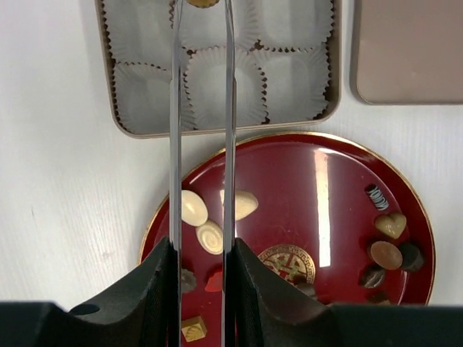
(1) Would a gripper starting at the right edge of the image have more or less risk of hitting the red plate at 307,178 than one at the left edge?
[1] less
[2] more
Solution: 2
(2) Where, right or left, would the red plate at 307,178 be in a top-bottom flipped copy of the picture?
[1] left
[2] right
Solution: 2
